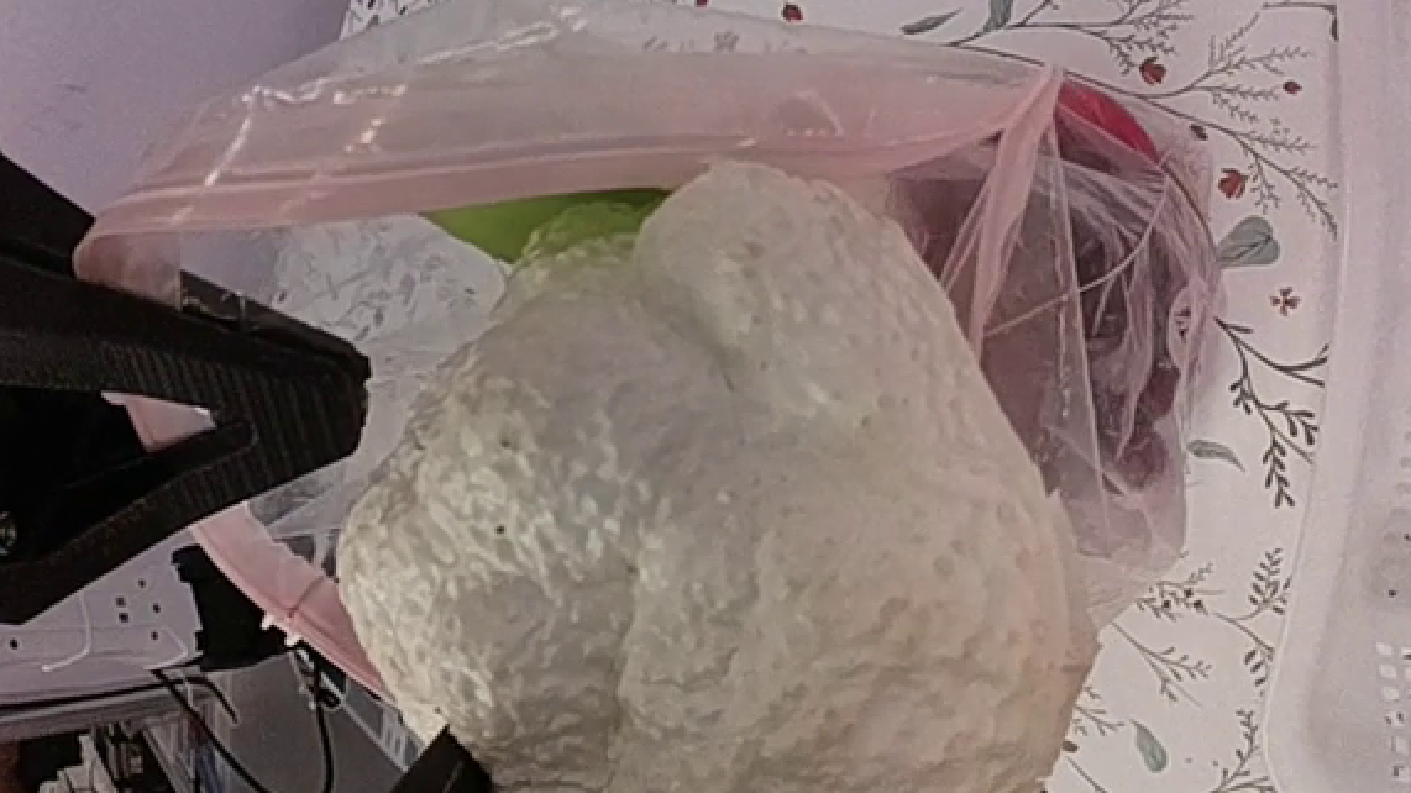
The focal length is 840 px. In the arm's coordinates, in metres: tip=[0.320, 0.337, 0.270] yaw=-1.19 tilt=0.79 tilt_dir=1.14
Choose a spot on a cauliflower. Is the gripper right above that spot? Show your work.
Cauliflower: pixel (710, 547)
Where the gripper would land: (711, 737)
Gap right in the picture ≈ 0.016 m
Gap up in the picture ≈ 0.030 m
Picture right, in the arm's axes = (cos(yaw), sin(yaw)) = (cos(-1.19), sin(-1.19)) = (0.372, -0.928)
Picture up, in the arm's axes = (-sin(yaw), cos(yaw)) = (0.928, 0.372)
Move = gap right × picture right + gap up × picture up = 0.016 × (0.372, -0.928) + 0.030 × (0.928, 0.372) = (0.034, -0.004) m
Goal = tip + move = (0.320, 0.337) + (0.034, -0.004) = (0.354, 0.333) m
Distance to move = √(0.034² + (-0.004)²) = 0.034 m
Lined up (within 0.02 m)? 0.034 ≥ 0.02, so no
